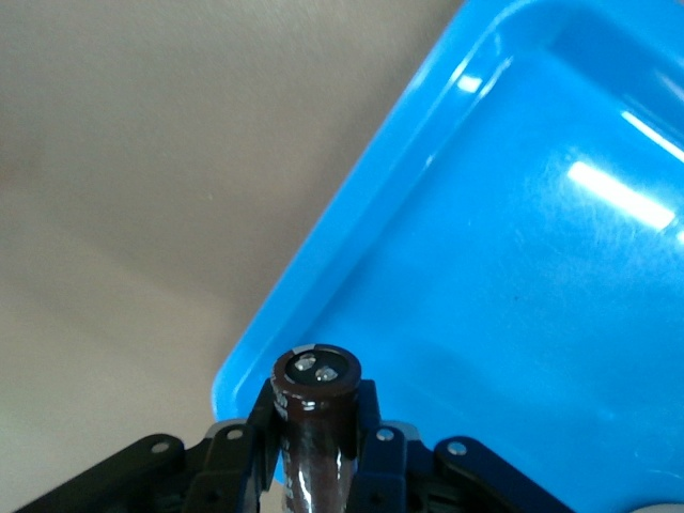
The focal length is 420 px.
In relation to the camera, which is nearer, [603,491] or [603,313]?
[603,313]

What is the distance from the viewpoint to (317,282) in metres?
0.18

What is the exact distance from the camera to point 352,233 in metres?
0.17

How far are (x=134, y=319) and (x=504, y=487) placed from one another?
0.23 metres

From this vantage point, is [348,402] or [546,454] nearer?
[348,402]

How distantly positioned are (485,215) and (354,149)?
67 mm

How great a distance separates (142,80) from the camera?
0.682 ft

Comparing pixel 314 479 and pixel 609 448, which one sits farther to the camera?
pixel 609 448

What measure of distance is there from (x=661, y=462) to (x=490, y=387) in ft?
0.29

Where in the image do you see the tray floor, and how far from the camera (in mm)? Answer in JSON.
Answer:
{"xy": [513, 268], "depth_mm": 190}

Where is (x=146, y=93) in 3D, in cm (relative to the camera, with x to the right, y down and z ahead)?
(-10.1, -8.5, 20.9)

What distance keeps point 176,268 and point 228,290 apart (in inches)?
1.30

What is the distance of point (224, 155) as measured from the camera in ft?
0.69

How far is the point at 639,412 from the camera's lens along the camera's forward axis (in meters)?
0.20

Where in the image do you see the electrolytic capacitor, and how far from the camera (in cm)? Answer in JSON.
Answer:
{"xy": [317, 422], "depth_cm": 12.9}

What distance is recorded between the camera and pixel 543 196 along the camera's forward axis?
0.584 feet

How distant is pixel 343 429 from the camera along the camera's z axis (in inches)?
5.24

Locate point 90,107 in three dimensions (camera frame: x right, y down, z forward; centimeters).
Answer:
(-13.6, -8.2, 21.9)

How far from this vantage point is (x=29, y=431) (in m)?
0.31
